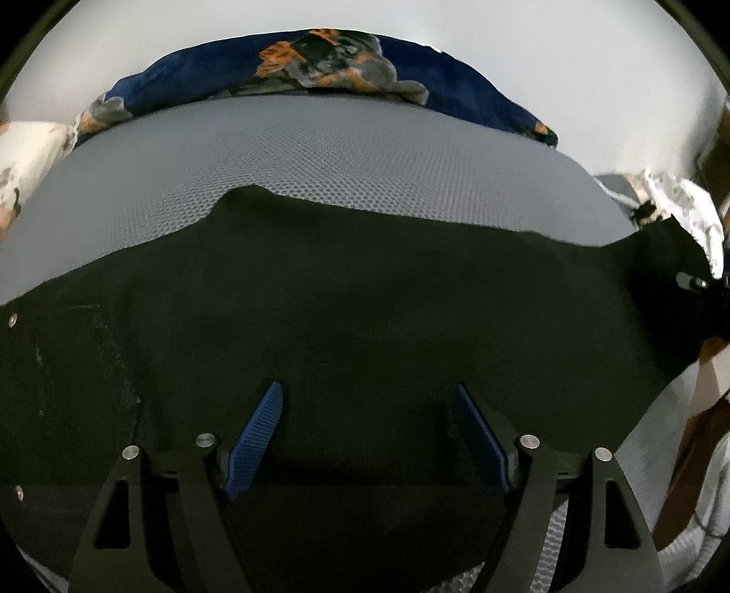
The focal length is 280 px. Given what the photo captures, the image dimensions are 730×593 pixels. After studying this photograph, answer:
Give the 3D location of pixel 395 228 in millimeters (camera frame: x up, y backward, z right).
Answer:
(53, -180, 20)

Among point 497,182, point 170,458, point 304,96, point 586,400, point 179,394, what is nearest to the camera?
point 170,458

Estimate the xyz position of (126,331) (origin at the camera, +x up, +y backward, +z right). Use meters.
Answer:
(-0.012, -0.109, -0.127)

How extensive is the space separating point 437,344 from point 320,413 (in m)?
0.069

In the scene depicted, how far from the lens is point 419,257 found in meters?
0.170

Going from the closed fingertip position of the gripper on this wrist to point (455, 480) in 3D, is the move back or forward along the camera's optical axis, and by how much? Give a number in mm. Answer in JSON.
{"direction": "back", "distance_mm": 25}

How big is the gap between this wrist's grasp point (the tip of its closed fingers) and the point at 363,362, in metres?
0.009

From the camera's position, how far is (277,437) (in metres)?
0.106

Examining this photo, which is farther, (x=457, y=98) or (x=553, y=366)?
(x=457, y=98)

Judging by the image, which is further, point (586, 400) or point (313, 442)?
point (586, 400)

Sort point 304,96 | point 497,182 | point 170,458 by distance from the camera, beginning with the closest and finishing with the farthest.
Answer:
point 170,458 < point 497,182 < point 304,96

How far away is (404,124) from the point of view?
1.093 feet

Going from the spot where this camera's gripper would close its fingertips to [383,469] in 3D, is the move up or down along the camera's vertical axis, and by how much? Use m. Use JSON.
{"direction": "down", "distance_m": 0.034}

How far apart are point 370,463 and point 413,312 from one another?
0.081 m

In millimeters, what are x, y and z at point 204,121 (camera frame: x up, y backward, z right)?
(255, -272, -219)

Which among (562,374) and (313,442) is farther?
(562,374)

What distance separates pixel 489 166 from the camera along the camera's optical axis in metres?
0.311

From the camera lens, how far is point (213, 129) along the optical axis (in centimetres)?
25.9

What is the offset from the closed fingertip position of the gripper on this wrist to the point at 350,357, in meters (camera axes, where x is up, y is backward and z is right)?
(0.011, -0.001, -0.007)

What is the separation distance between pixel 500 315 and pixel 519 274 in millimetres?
48

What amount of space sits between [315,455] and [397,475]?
0.118 ft

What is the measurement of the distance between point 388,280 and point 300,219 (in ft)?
0.216

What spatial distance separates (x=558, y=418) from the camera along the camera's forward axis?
0.128m

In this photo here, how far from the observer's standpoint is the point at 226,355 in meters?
0.120

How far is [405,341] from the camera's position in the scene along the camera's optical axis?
0.460ft

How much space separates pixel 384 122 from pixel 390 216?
0.763ft

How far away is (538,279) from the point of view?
187 mm
